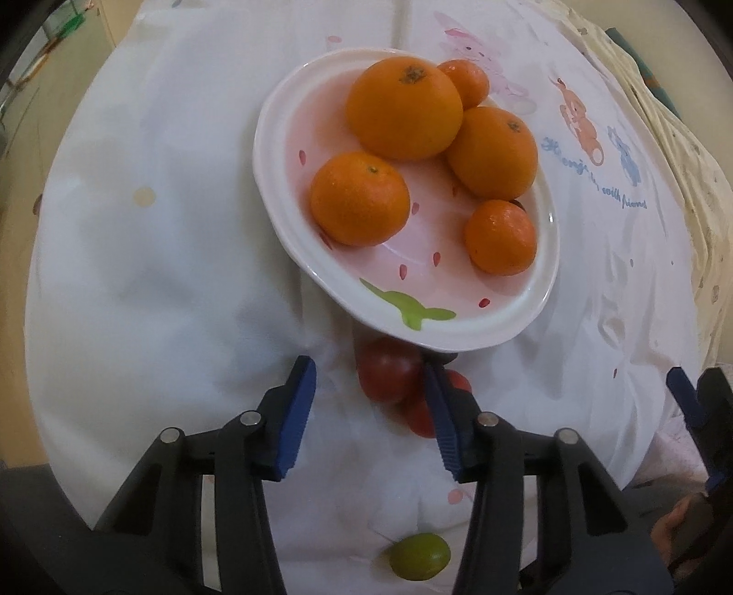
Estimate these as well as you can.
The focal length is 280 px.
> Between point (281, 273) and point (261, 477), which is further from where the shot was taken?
Point (281, 273).
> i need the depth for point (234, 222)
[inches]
4.3 inches.
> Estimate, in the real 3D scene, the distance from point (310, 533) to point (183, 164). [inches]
7.2 inches.
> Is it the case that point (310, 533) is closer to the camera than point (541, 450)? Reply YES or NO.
NO.
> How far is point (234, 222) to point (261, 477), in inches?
3.9 inches.
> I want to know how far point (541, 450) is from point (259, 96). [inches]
7.7 inches.
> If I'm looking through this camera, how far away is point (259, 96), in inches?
4.6 inches.
